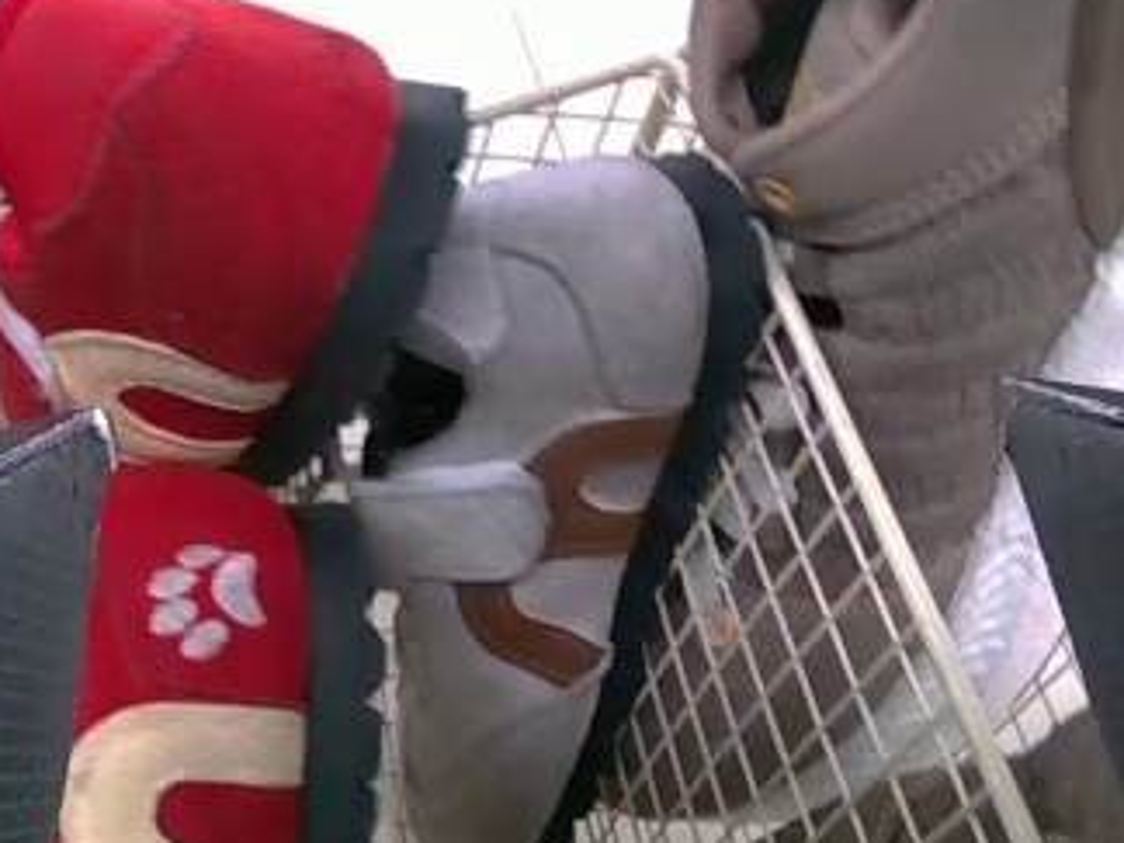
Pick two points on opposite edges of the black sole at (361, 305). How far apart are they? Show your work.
Physical size ≈ 6.1 cm
Opposite edges: (290, 476), (451, 92)
Size in pixels = √((451 - 290)² + (476 - 92)²) = 416 px
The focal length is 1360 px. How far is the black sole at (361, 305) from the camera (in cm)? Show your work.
Depth = focal length × physical size / size in pixels = 1360 × 6.1 / 416 = 19.9 cm
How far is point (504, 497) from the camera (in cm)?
23.2
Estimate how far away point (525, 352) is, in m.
0.221
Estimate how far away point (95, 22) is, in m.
0.175
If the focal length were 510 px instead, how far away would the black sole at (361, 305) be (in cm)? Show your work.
Depth = focal length × physical size / size in pixels = 510 × 6.1 / 416 = 7.5 cm
